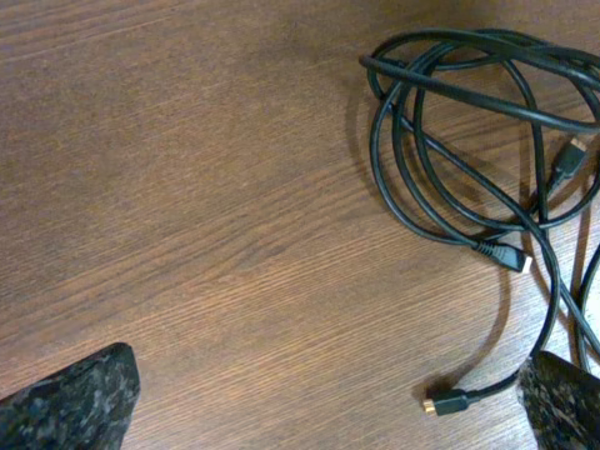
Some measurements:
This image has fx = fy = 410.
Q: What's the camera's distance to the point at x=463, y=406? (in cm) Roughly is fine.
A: 24 centimeters.
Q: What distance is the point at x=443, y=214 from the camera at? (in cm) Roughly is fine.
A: 26 centimeters.
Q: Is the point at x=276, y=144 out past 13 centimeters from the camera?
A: Yes.
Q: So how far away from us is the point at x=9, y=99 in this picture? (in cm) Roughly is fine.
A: 27 centimeters.
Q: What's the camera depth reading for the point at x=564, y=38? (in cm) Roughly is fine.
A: 28 centimeters.
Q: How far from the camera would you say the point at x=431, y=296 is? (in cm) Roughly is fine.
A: 26 centimeters.
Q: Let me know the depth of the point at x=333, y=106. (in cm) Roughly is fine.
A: 27 centimeters.
